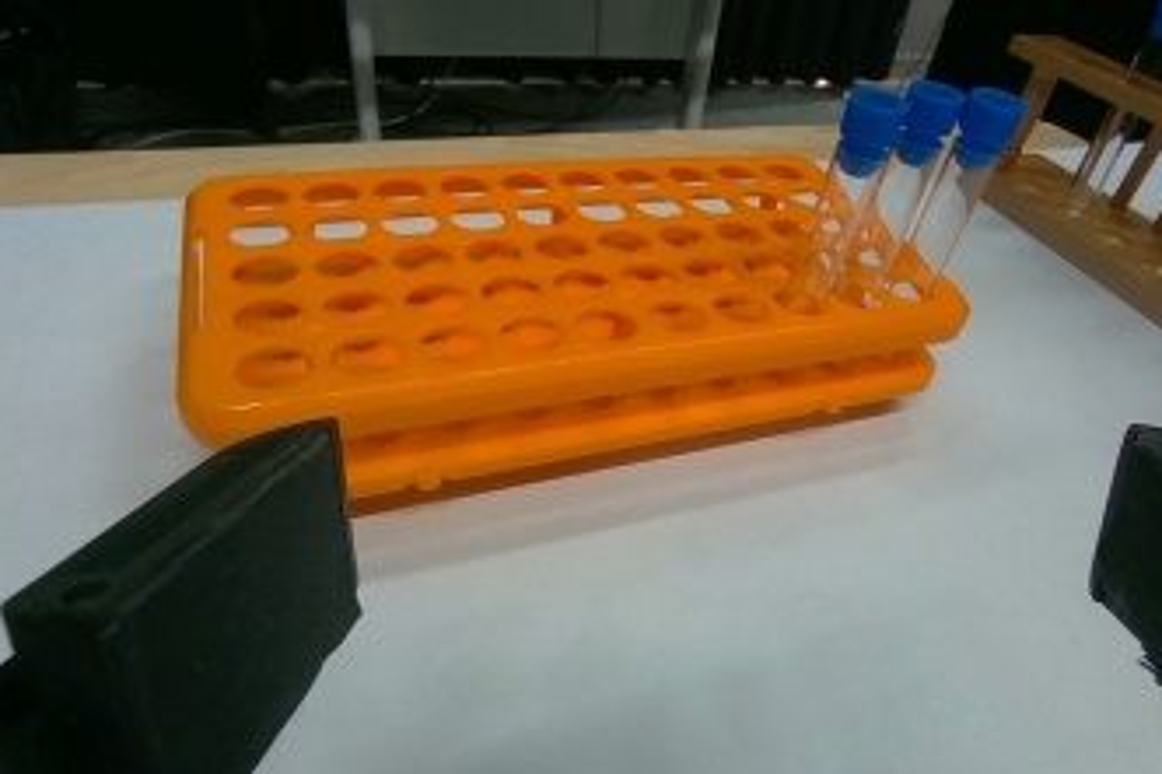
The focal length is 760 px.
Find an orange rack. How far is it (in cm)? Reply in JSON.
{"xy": [523, 316], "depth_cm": 22.2}
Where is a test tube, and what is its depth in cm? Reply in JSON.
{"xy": [992, 113], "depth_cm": 21.4}
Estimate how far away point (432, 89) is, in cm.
200.8
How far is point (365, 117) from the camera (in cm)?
156.7
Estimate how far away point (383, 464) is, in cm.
20.9
